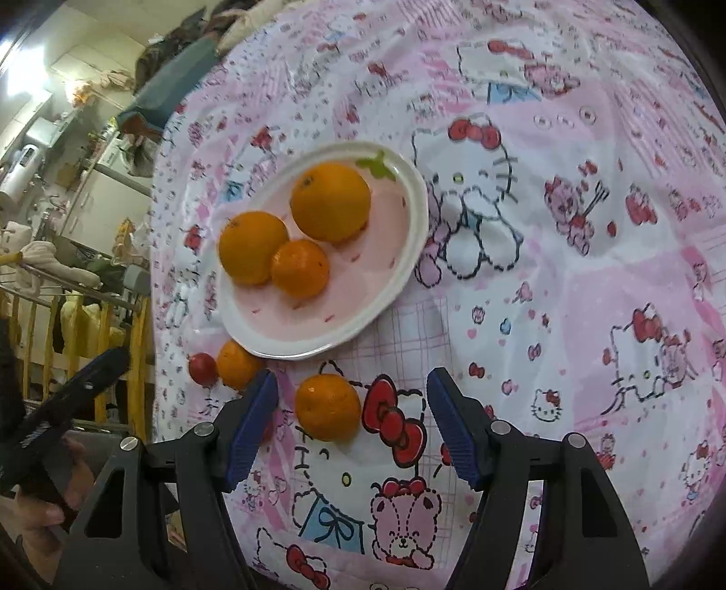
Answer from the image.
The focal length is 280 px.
how far away is the surface at <190, 357> from the camera in this shot
Use centimetres. -> 26.6 centimetres
Give an estimate of the distance between the surface at <433, 325> and the surface at <526, 110>. Use centimetres. -> 18.8 centimetres
Distance from the surface at <360, 370> to the surface at <340, 206> (centimetres)? -> 11.1 centimetres
camera to the surface at <433, 325> distance pls
Use centimetres. -> 16.0 centimetres
